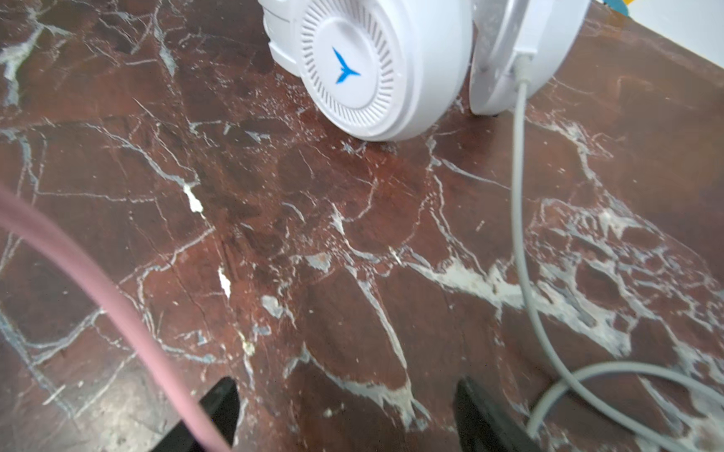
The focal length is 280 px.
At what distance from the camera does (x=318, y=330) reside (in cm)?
13.5

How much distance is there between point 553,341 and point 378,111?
137mm

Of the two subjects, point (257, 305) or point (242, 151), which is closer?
point (257, 305)

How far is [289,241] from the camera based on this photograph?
6.03 inches

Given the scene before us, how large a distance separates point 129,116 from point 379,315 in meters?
0.203

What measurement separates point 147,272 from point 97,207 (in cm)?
5.3

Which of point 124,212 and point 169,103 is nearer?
point 124,212

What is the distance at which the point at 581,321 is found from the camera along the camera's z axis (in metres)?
0.150

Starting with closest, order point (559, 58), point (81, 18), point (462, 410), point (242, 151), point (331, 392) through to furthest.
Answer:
1. point (462, 410)
2. point (331, 392)
3. point (559, 58)
4. point (242, 151)
5. point (81, 18)

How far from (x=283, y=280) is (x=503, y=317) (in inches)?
4.45

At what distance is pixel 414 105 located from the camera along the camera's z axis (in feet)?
0.439

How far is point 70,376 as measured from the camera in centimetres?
11.5

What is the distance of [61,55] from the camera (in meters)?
0.201

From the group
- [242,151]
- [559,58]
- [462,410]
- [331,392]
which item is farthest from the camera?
[242,151]

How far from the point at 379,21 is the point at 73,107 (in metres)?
0.214

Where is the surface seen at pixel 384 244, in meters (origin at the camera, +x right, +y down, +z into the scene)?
(0.012, 0.010, 0.158)

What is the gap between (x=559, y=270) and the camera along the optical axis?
0.529 ft

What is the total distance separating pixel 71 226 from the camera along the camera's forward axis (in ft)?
0.474

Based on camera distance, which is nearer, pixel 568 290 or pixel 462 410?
pixel 462 410

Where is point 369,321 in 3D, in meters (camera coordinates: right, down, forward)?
(0.003, 0.044, 0.139)

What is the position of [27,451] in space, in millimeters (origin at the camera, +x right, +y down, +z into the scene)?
(-135, 85, 103)

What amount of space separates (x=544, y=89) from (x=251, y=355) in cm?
26.4

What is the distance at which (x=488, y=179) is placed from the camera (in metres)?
0.184
